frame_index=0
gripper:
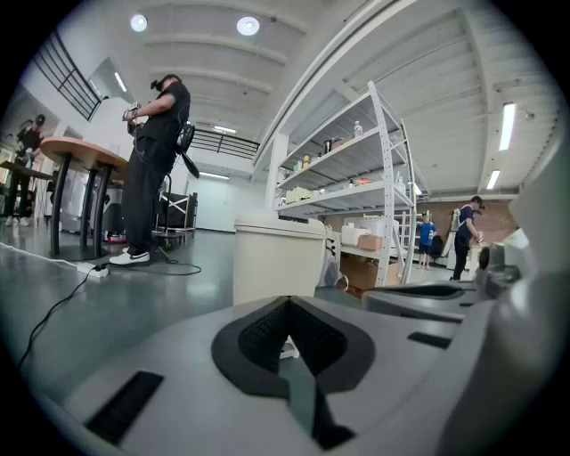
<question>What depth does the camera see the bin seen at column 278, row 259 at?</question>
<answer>about 24.9 cm</answer>
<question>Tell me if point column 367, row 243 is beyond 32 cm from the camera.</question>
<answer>yes</answer>
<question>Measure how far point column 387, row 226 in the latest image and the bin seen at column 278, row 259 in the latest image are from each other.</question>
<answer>about 70.6 cm</answer>
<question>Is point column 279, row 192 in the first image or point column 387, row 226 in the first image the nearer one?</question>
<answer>point column 387, row 226 in the first image</answer>
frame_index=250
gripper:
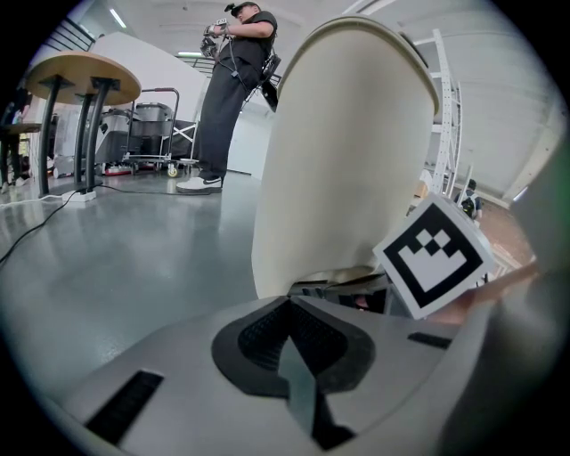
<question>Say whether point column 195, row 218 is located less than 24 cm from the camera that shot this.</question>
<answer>no</answer>
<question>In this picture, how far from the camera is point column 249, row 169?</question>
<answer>about 399.2 cm</answer>
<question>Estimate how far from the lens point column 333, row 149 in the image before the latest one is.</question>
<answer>about 114.0 cm</answer>
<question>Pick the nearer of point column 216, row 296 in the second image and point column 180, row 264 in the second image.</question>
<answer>point column 216, row 296 in the second image</answer>
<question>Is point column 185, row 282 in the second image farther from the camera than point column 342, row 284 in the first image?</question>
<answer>no</answer>
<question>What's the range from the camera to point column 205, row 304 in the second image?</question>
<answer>about 17.5 cm</answer>
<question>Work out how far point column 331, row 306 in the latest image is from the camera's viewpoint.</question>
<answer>about 8.5 cm</answer>
